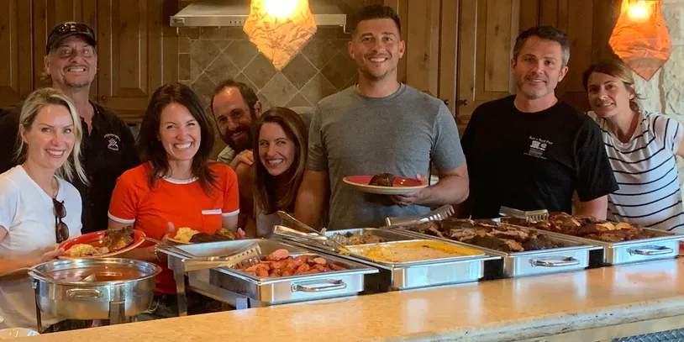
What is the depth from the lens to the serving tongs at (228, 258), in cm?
193.5
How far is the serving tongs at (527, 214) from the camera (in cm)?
268.8
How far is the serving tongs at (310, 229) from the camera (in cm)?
224.0
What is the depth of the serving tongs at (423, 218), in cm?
269.2
